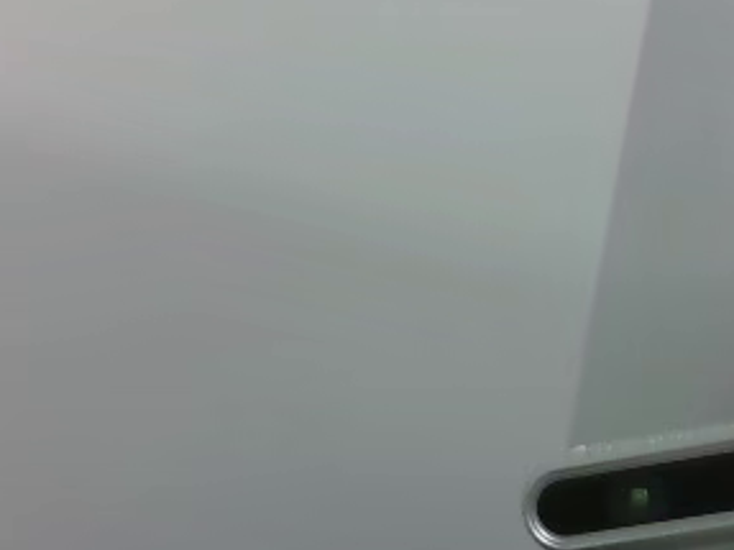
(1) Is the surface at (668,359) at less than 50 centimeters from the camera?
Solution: no
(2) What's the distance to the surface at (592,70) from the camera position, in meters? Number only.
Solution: 0.914
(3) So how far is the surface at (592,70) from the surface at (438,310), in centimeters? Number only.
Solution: 16.6
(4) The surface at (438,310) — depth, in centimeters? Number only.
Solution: 91.1
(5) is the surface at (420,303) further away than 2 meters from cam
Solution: no
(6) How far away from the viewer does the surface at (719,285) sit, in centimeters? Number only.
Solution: 113.1
